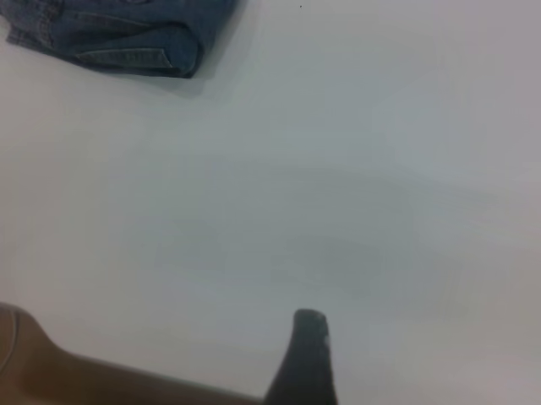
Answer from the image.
Of the two, the spot at [517, 240] and the spot at [388, 13], the one nearest the camera is the spot at [517, 240].
From the lens, the pants at [128, 35] are about 54 cm away.
From the look of it, the spot at [271, 109] is 53 cm from the camera.
In this image, the depth of the spot at [337, 257] is roughly 45 cm.
In camera coordinates, the spot at [503, 202] has a depth of 46 cm.
